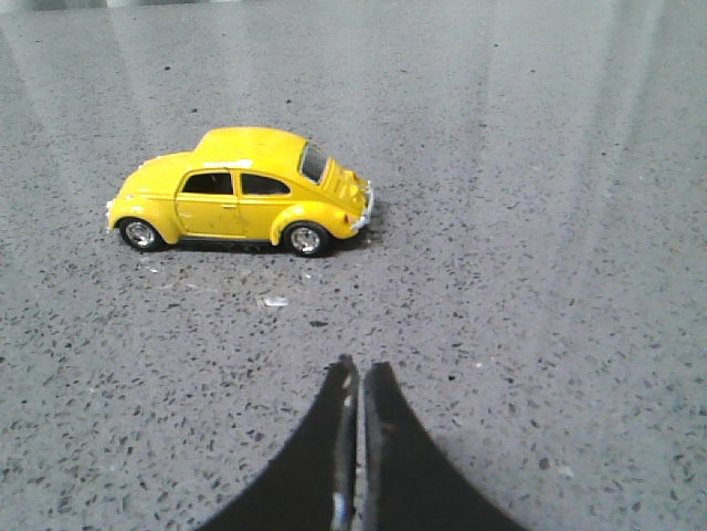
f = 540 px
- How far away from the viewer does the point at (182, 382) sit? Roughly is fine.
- Maybe 17cm.
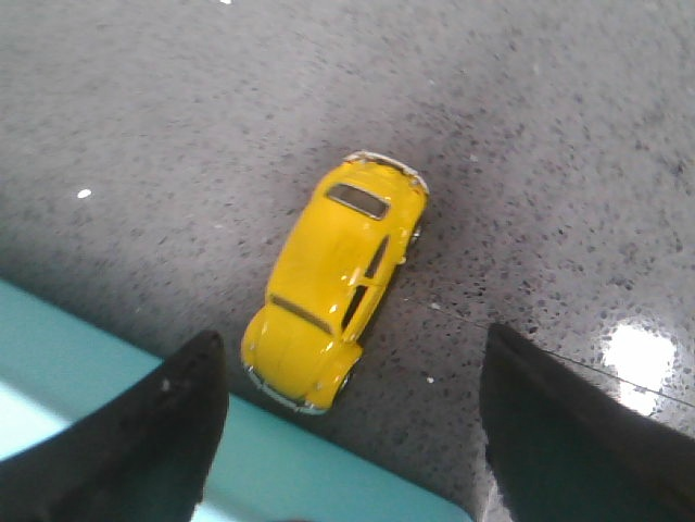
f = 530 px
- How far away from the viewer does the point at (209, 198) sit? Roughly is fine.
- Maybe 27cm.
